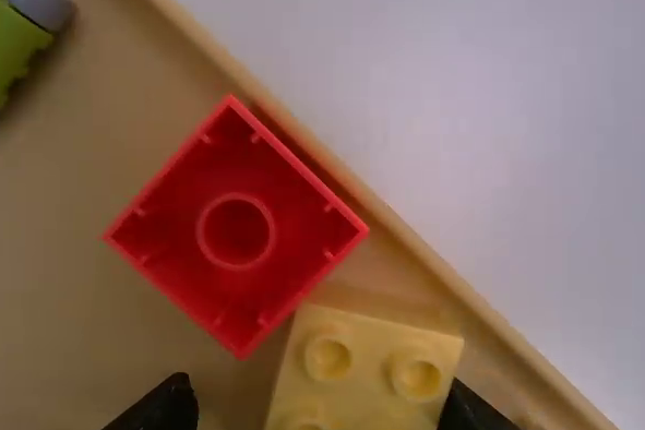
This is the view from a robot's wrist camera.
Is the gripper's aim off the red block at column 236, row 230 by no more than 2 centimetres?
nope
Going 2 centimetres along the direction the fingers point: short of the brown tray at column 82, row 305 still?
nope
From the camera's perspective on the wrist, up or down to point at the brown tray?
up
Relative to the gripper, is the brown tray on the left?
yep
Say how far the tool tip is from the yellow block at column 361, row 403. I need it in cm. Digits only.
2.2
